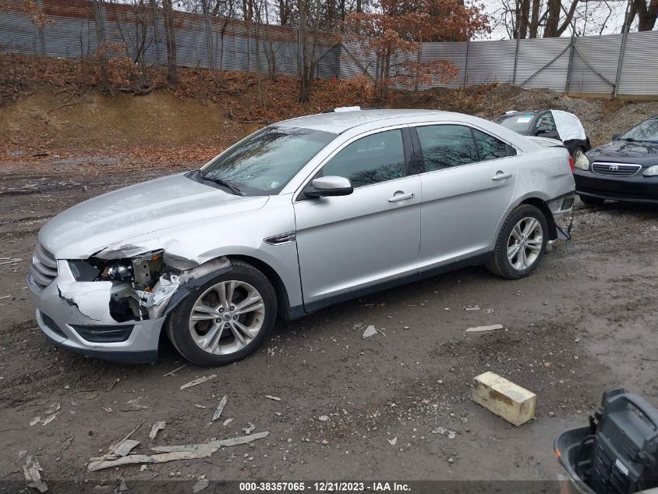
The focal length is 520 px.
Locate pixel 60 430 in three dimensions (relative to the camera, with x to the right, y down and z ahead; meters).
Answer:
(-1.62, 1.11, 3.16)

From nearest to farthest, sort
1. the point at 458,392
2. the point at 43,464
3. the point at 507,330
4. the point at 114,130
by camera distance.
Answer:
the point at 43,464
the point at 458,392
the point at 507,330
the point at 114,130

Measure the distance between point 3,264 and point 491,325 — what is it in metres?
5.25

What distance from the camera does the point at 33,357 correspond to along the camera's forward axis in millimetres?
3953

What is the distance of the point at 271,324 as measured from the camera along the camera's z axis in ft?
12.9

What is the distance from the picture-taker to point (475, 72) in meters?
24.3

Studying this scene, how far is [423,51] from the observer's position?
24.3 metres

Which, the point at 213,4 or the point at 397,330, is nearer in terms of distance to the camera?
the point at 397,330

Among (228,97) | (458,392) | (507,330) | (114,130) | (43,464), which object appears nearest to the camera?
(43,464)

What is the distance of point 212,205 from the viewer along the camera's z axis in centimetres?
388

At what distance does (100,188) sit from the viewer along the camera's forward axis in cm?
1001

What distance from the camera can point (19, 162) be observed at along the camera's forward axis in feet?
45.0

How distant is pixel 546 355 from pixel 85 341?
3296mm

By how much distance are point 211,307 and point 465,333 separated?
6.79 ft

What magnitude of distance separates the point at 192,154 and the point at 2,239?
9742mm

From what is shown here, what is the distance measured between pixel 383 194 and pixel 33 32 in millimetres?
22199

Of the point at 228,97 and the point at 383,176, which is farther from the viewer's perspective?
the point at 228,97

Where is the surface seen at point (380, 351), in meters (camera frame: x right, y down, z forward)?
(0.39, 0.81, 4.04)

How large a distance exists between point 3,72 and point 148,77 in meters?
5.23

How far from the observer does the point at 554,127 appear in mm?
11551

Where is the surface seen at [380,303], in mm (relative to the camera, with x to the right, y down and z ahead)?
(478, 526, 4899)

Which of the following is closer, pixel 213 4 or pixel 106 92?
pixel 106 92

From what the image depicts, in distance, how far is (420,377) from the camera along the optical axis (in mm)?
3686
